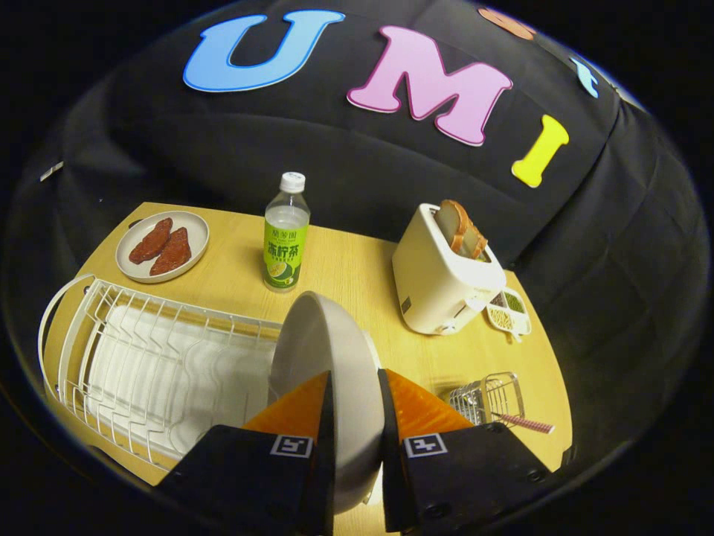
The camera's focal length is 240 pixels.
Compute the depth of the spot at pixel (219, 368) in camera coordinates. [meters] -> Its depth is about 0.242 m.
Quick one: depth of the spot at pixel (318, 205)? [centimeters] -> Maybe 56.9 cm.
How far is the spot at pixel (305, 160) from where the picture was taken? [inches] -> The camera is 18.7 in from the spot at pixel (305, 160).
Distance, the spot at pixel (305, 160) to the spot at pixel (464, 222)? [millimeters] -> Just about 361 mm.
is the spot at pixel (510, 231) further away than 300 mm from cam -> Yep.
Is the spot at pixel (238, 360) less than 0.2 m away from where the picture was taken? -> Nope.
